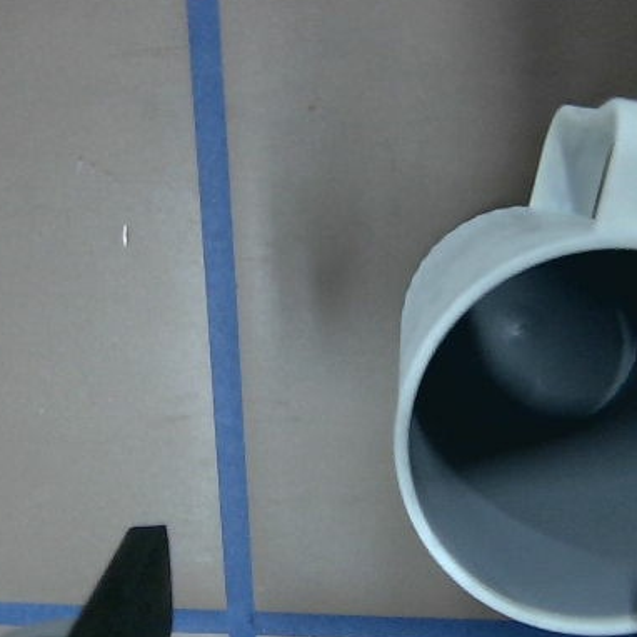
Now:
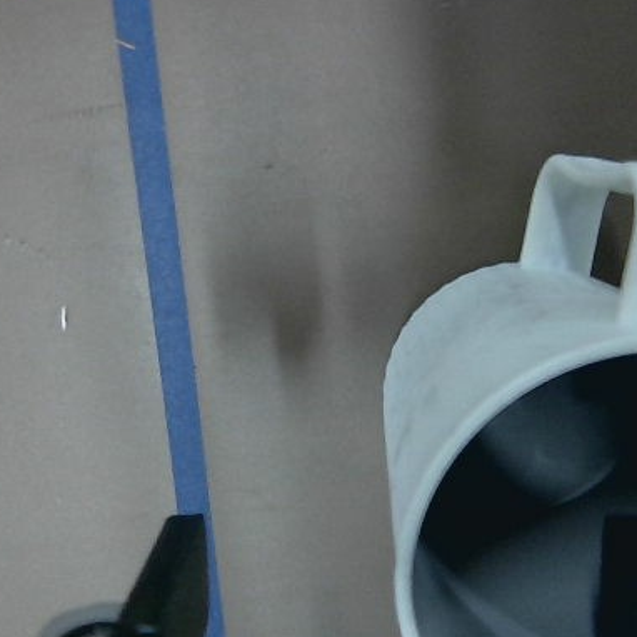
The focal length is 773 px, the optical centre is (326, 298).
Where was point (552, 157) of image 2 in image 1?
[562, 107]
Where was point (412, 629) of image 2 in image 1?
[406, 477]
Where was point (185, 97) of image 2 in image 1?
[242, 43]
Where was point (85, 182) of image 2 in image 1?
[150, 115]
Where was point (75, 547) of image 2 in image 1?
[122, 442]
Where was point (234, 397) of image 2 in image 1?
[269, 315]
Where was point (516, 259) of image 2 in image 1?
[527, 202]
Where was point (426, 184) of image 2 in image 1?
[451, 130]
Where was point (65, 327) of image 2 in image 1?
[126, 243]
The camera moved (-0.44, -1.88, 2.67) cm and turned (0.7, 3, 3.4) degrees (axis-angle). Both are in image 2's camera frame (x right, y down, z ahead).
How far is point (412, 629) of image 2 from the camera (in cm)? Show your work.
In image 1: (406, 477)
Lens distortion: small
Corrected for the turn = (406, 477) rotated by (-0.7, -3, -3.4) degrees = (376, 482)
Parallax in y = 482 - 629 = -147 px
Pixels from centre = 482 - 298 = 184 px
Depth = (focal length * move down - pixels from centre * move ahead) / parallax = (773 * (-1.88) - 184 * 2.67) / (-147) = (-1453.24 - 491.28) / (-147) = -1944.52 / (-147) = 13.2 cm
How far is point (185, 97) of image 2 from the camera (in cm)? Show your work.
In image 1: (242, 43)
Lens distortion: small
Corrected for the turn = (242, 43) rotated by (-0.7, -3, -3.4) degrees = (186, 58)
Parallax in y = 58 - 97 = -39 px
Pixels from centre = 58 - 298 = -240 px
Depth = (focal length * move down - pixels from centre * move ahead) / parallax = (773 * (-1.88) - (-240) * 2.67) / (-39) = (-1453.24 - (-640.8)) / (-39) = -812.44 / (-39) = 20.8 cm
